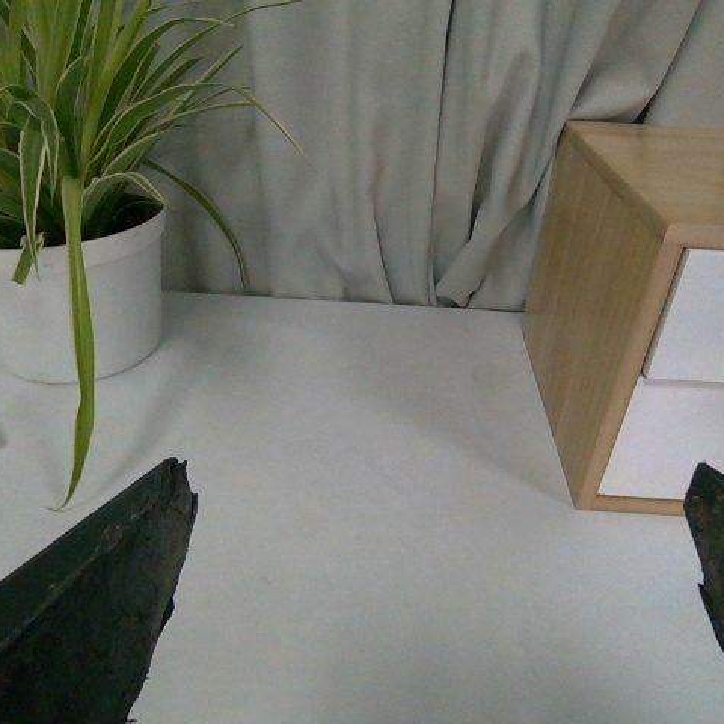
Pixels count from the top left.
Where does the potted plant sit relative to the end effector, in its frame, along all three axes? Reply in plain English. To bring the fingertips to the potted plant, the gripper must move 18.6 cm left, 3.3 cm up and 26.2 cm forward.
